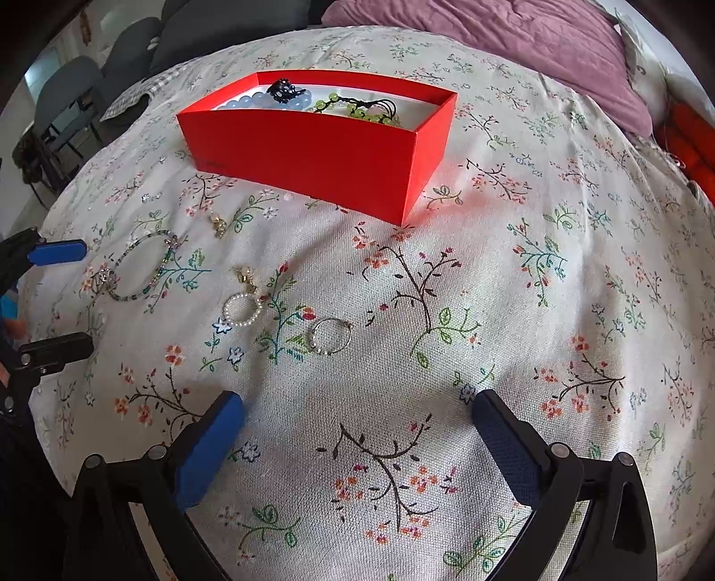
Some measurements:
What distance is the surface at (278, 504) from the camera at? Looks like 8.3 centimeters.
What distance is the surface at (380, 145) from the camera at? Looks like 10.6 centimeters.
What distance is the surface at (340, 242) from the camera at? Looks like 13.8 centimeters.
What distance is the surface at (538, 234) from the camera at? Looks like 13.8 centimeters.
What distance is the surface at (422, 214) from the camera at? Looks like 14.7 centimeters.
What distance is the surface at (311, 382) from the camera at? Looks like 10.8 centimeters.
